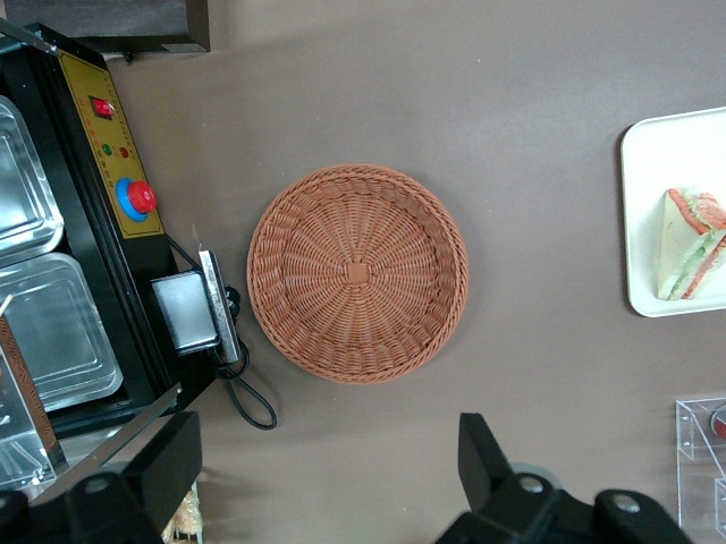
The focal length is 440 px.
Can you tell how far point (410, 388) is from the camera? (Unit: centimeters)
~65.6 cm.
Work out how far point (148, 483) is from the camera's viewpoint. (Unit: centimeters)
~11.3 cm.
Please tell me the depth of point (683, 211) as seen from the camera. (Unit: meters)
~0.538 m.
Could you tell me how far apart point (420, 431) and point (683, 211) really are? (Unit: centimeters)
~46.0 cm.
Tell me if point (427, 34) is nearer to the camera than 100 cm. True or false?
True.
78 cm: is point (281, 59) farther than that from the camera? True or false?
False.
